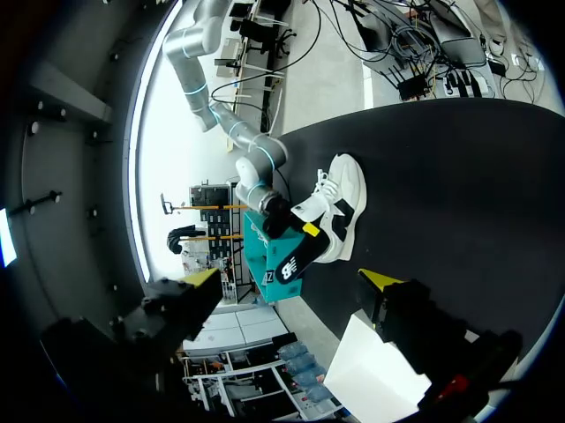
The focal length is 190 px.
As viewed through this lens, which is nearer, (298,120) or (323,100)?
(323,100)

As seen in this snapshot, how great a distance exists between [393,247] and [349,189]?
6.59 inches

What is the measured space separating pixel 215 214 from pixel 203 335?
218.3cm

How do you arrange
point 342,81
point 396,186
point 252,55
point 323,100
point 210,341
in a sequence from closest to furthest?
point 396,186 → point 342,81 → point 323,100 → point 210,341 → point 252,55

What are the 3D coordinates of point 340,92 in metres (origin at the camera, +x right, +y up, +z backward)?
(0.498, 1.093, -1.519)

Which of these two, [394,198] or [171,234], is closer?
[394,198]

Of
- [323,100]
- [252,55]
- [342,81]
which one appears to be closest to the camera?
[342,81]

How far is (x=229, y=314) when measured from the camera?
9.873 ft

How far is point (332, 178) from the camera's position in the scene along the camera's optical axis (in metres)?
0.442

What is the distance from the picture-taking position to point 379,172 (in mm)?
384

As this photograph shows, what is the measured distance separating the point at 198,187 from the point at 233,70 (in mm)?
2361

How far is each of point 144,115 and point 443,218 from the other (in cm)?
396.5

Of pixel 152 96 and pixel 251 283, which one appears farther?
pixel 251 283

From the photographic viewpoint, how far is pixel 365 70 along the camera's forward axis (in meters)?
1.174

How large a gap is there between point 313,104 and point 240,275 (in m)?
3.529

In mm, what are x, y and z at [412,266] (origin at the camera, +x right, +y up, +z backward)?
(252, -125, -302)

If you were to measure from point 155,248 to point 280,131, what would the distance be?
322.2 centimetres

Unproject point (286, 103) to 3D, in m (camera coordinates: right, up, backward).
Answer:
(-0.040, 1.602, -2.610)

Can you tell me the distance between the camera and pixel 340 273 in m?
0.518

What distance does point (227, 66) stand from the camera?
247.9 centimetres

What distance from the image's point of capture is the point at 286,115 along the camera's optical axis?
2.634m

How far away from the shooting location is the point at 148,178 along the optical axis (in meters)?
2.622

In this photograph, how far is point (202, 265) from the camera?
11.223 feet
